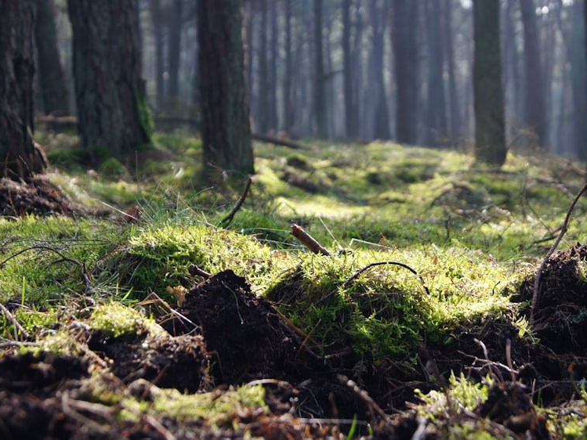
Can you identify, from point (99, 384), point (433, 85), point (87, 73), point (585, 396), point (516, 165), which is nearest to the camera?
point (99, 384)

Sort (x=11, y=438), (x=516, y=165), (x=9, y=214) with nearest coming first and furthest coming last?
(x=11, y=438)
(x=9, y=214)
(x=516, y=165)

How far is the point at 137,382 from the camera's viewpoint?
2.18m

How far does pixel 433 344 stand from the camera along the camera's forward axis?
3081 millimetres

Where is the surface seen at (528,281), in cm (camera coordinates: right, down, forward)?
(138, 36, 345)

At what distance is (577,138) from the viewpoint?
34072 mm

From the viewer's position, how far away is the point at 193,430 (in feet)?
6.40

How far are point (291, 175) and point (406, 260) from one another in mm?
5935

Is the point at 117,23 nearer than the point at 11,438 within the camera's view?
No

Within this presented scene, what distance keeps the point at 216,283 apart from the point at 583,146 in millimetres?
28497

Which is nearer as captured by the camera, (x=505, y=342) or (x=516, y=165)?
(x=505, y=342)

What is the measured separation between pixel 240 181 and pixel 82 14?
12.6 ft

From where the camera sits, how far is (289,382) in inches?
110

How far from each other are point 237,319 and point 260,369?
260 mm

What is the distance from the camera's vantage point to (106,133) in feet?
30.0

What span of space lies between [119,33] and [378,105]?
25336 millimetres

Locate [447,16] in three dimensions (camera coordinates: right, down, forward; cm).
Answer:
(913, -1207, 3500)

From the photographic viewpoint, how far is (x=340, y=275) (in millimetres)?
3340

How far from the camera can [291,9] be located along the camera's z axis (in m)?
33.1

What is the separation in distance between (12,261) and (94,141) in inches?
224

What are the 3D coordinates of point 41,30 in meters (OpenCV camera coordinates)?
(-5.66, -4.26, 13.81)

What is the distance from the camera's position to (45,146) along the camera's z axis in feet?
31.9
